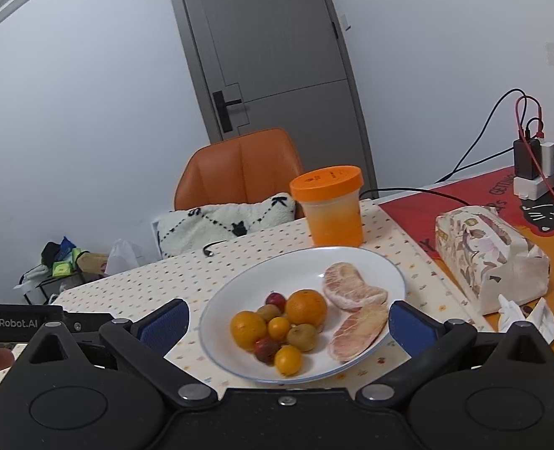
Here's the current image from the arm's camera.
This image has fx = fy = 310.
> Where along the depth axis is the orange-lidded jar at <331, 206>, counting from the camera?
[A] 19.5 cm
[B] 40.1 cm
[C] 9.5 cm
B
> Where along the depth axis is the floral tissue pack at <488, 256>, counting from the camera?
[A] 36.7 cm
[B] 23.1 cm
B
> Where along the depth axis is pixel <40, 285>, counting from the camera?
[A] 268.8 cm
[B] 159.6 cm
B
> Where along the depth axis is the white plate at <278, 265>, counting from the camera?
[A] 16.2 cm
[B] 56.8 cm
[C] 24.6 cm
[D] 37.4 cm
D
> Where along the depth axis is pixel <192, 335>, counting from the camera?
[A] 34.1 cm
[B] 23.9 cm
A
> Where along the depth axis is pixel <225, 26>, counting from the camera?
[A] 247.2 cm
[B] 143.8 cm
B
